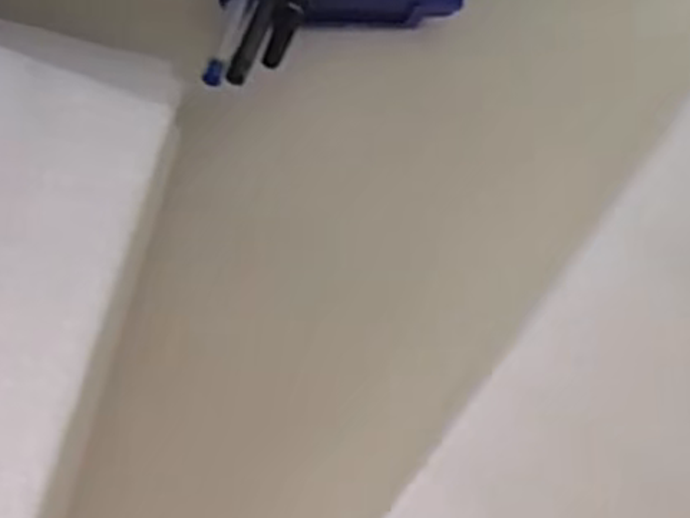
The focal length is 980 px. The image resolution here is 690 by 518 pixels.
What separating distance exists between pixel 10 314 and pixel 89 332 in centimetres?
2.7

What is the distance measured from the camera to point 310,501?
0.470m

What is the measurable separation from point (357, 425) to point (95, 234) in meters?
0.203

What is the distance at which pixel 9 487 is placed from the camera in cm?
32.8

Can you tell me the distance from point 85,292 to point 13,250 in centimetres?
2.9

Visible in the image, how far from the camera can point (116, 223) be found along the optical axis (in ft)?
1.083

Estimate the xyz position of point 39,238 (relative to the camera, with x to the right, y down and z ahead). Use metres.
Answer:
(-0.104, -0.007, 0.328)

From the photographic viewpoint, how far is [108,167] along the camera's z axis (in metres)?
0.330

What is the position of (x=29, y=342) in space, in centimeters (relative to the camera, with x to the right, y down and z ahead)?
(-10.7, 2.8, 32.8)

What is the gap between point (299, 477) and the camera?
468 millimetres

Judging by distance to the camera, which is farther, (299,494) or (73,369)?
(299,494)

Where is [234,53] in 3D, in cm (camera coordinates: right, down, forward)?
(-4.4, -8.2, 38.2)

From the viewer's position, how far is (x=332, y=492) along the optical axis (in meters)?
0.474

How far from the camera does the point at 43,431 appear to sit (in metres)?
0.329

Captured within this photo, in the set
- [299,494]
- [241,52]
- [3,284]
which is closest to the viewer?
[3,284]

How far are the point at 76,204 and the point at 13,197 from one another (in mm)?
22

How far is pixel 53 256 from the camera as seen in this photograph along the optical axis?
32.8 centimetres

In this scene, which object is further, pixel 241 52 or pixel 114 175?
pixel 241 52

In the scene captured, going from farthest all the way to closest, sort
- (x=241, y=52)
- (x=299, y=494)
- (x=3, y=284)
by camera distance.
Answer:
1. (x=299, y=494)
2. (x=241, y=52)
3. (x=3, y=284)

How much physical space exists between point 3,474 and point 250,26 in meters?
0.191

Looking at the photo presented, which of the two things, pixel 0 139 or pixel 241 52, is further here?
pixel 241 52

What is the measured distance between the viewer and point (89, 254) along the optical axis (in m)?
0.328

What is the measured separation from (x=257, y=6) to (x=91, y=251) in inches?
5.05
